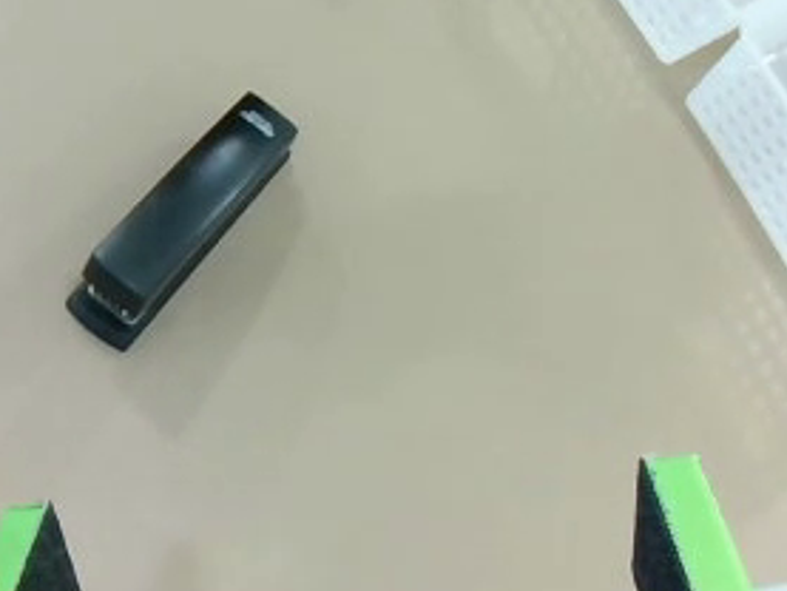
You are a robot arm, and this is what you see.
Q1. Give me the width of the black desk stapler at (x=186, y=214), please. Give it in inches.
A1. The width of the black desk stapler at (x=186, y=214) is 1.2 inches.

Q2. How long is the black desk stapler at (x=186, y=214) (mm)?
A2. The longest side of the black desk stapler at (x=186, y=214) is approximately 119 millimetres.

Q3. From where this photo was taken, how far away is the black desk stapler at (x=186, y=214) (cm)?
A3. From where the picture was taken, the black desk stapler at (x=186, y=214) is about 39.5 centimetres away.

